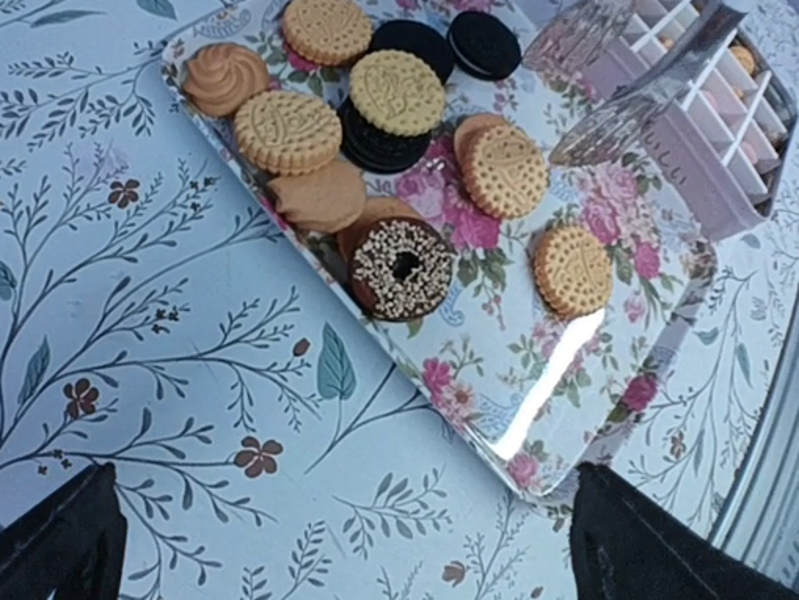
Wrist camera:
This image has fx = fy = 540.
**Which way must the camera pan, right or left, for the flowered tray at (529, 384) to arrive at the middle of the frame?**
right

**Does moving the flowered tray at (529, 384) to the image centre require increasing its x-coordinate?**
no

